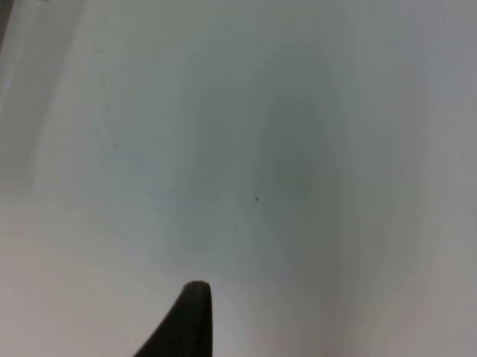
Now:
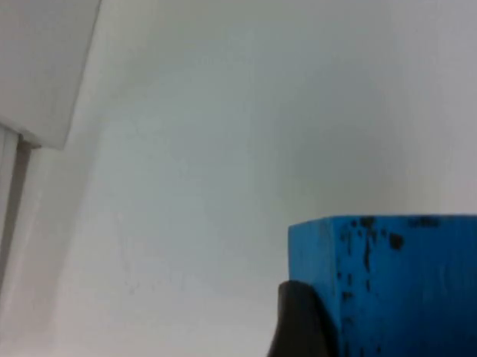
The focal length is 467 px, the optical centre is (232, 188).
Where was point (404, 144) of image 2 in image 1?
[391, 38]
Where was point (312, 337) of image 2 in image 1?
on the gripper
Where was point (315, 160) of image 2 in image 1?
[307, 43]
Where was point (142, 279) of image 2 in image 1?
[128, 140]
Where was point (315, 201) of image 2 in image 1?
[304, 82]
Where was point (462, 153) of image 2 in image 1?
[442, 50]
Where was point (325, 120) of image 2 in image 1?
[321, 7]
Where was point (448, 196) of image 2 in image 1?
[425, 88]
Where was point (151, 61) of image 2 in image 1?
out of view
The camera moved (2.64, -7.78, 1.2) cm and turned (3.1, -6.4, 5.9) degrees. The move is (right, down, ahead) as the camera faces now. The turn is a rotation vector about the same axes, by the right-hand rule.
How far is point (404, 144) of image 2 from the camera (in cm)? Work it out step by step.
In image 1: (391, 38)
Lens distortion: small
Corrected for the turn = (391, 38) rotated by (-3.1, 6.4, -5.9) degrees = (433, 41)
Parallax in y = 41 - 144 = -103 px
Pixels from centre = 41 - 188 = -147 px
Depth = (focal length · move down - pixels from centre · move ahead) / parallax = (467 · (-7.78) - (-147) · 1.2) / (-103) = (-3633.26 - (-176.4)) / (-103) = -3456.86 / (-103) = 33.6 cm
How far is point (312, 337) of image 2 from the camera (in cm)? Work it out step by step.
In image 1: it moves with the camera, so can't triangulate
Depth ≈ 8.9 cm
